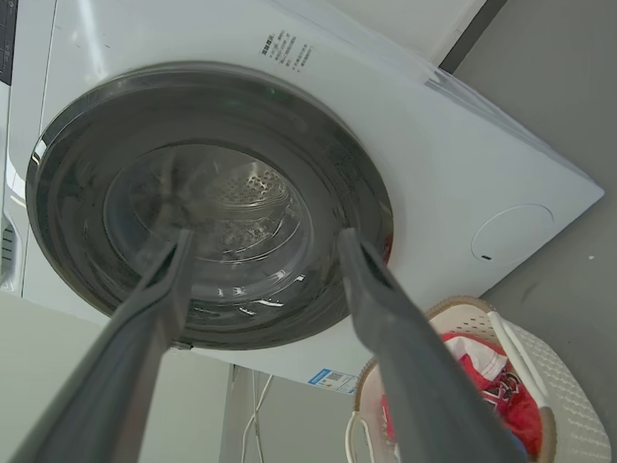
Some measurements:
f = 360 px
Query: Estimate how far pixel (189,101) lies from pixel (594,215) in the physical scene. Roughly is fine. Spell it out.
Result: Fifty-eight centimetres
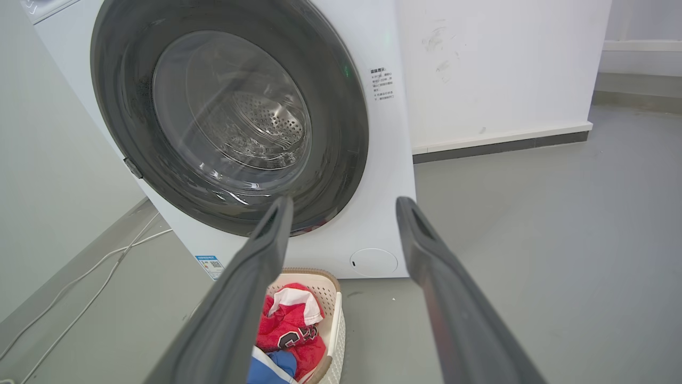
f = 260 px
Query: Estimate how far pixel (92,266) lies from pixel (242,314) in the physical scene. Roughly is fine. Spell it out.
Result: One hundred forty-seven centimetres
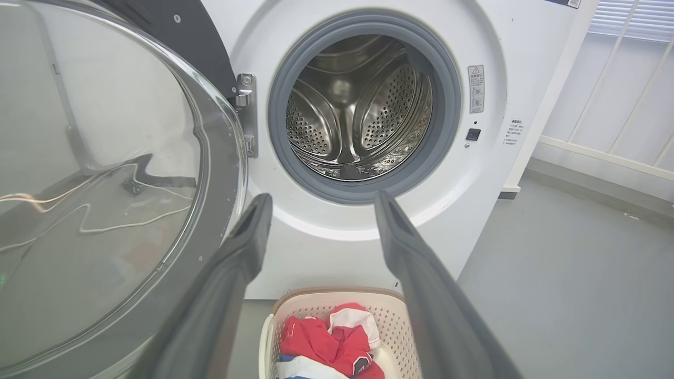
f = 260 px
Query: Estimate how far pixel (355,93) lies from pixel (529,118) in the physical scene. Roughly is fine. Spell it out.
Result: Forty-nine centimetres
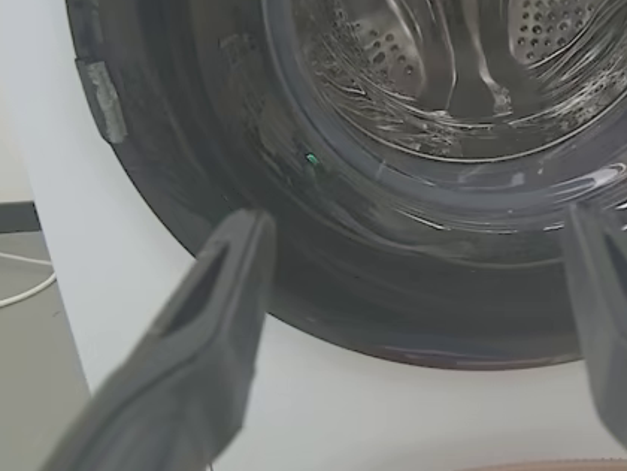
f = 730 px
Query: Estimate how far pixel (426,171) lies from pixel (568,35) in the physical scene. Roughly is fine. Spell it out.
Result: Fourteen centimetres
